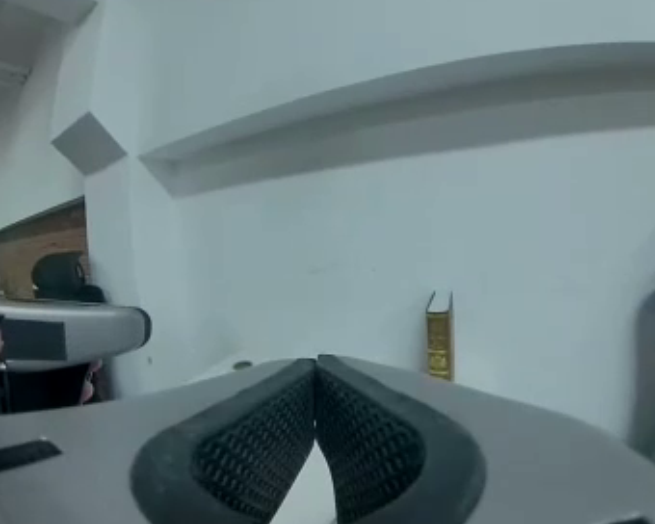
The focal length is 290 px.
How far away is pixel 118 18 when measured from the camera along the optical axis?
69.5cm

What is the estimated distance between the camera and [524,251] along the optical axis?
610 millimetres

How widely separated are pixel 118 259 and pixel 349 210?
0.836 meters

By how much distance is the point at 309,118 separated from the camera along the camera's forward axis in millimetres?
737

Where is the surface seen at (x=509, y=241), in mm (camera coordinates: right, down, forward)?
(427, -37, 621)

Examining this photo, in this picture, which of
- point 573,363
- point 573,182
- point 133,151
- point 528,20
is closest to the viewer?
point 528,20

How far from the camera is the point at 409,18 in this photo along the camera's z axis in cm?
47.8

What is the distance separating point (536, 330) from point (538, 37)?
649 mm

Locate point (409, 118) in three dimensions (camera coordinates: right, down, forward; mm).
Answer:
(209, -357, 659)

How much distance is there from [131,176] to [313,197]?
0.643 meters

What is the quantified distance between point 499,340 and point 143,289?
3.537 feet

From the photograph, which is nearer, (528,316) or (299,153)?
(528,316)

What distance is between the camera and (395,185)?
703mm

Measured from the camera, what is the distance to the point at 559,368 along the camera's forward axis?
2.003 feet

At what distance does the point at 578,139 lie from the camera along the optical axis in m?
0.514

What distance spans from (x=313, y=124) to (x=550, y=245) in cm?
68.8

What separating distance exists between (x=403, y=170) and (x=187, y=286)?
2.827ft

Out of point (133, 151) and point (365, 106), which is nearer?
point (365, 106)

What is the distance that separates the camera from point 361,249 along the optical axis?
766mm

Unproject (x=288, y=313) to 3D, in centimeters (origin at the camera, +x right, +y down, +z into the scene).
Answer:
(-11.9, 15.6, 88.4)

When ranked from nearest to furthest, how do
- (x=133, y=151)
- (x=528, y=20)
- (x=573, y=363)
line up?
(x=528, y=20) → (x=573, y=363) → (x=133, y=151)

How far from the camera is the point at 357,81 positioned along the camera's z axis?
0.548 metres

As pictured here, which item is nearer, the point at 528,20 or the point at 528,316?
the point at 528,20
